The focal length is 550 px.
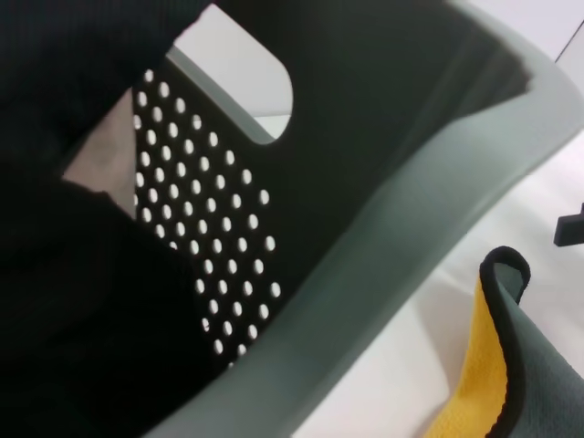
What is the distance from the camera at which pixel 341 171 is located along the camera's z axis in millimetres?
186

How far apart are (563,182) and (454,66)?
1.835ft

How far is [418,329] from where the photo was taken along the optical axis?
37.1 centimetres

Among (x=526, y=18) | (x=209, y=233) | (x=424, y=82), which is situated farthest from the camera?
(x=526, y=18)

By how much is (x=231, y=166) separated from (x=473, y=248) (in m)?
0.306

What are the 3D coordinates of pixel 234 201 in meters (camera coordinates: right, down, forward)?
(-0.021, -0.008, 0.227)

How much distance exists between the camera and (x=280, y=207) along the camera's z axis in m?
0.209

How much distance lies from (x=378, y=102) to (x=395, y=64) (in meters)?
0.013

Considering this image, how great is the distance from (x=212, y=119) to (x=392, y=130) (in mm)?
85

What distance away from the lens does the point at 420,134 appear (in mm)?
164

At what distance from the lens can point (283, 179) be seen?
204 millimetres

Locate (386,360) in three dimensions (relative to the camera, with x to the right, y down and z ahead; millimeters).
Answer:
(61, 85, 340)

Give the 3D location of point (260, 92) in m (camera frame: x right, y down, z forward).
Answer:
(-0.026, -0.133, 0.575)

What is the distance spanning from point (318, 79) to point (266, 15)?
0.029 m

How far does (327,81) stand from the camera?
18.1 cm

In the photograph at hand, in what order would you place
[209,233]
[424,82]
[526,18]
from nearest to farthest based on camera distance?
[424,82]
[209,233]
[526,18]

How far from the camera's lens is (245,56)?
20.90 inches

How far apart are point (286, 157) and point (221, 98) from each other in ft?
0.148

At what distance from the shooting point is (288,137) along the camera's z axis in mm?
198

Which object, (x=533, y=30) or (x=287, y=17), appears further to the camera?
(x=533, y=30)

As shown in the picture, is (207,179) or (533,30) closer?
(207,179)

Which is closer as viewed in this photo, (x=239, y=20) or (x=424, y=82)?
(x=424, y=82)

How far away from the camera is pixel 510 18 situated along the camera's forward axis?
0.599 m
